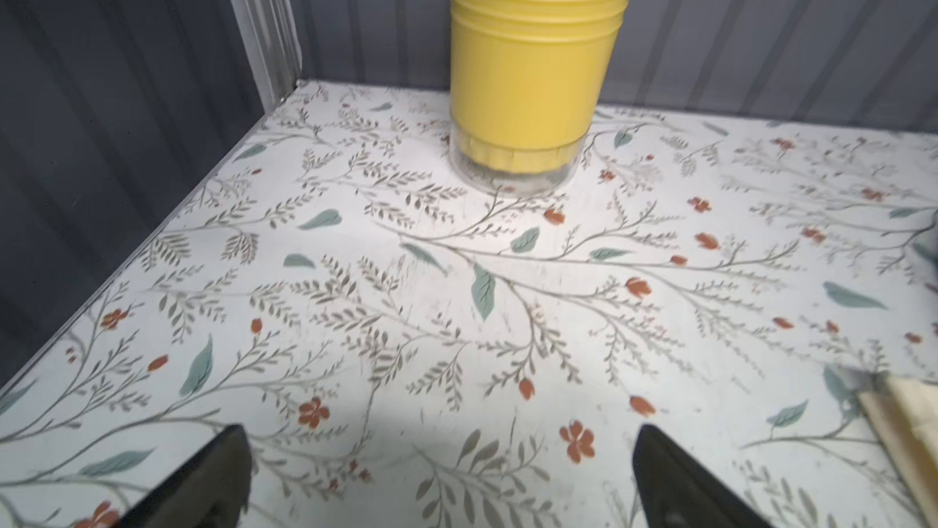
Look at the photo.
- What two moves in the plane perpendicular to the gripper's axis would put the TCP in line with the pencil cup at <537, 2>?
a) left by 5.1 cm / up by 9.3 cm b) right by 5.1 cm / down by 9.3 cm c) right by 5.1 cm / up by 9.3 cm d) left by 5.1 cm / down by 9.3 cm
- c
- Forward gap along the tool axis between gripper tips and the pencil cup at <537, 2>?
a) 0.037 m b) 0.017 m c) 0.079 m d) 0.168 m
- d
